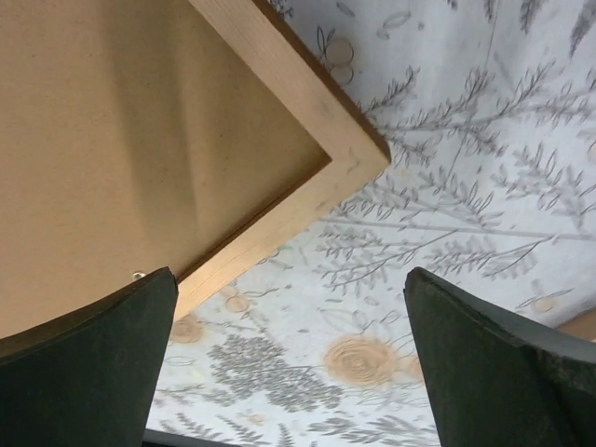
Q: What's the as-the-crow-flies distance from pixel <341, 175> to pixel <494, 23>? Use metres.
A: 0.072
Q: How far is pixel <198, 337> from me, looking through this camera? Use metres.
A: 0.234
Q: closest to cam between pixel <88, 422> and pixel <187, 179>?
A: pixel <88, 422>
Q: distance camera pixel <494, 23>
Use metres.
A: 0.135
